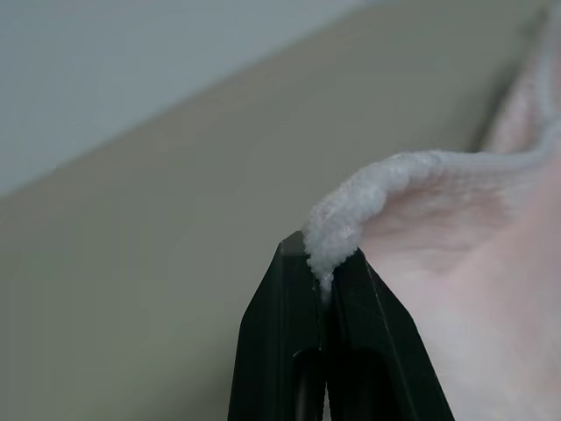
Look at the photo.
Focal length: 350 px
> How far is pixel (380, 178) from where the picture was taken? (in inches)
Approximately 3.2 in.
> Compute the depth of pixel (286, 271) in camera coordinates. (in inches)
Approximately 2.7 in.
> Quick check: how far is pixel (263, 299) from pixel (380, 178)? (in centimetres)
Estimated: 3.9 cm.
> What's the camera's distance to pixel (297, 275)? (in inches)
Roughly 2.7 in.
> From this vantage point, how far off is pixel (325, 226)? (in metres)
The camera is 0.076 m from pixel (325, 226).
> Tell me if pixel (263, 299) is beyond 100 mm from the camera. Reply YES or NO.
NO
